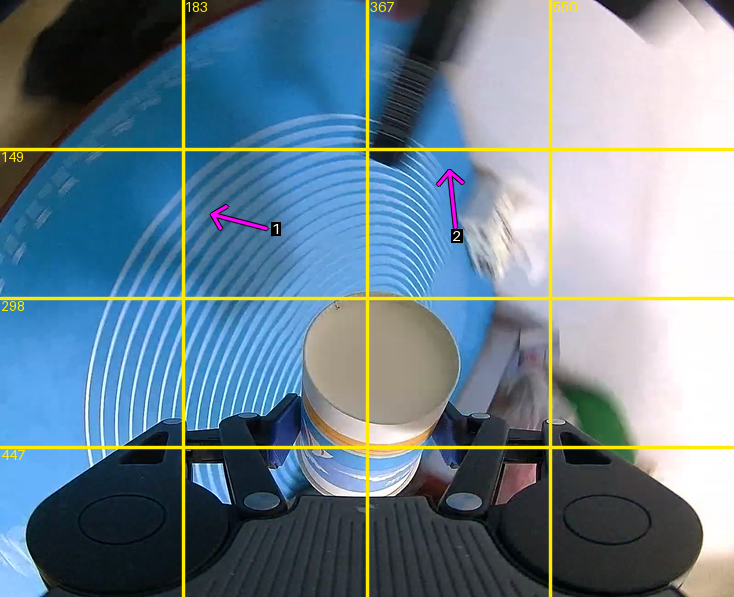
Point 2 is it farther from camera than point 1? yes
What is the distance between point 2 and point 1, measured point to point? Point 2 and point 1 are 26.8 cm apart.
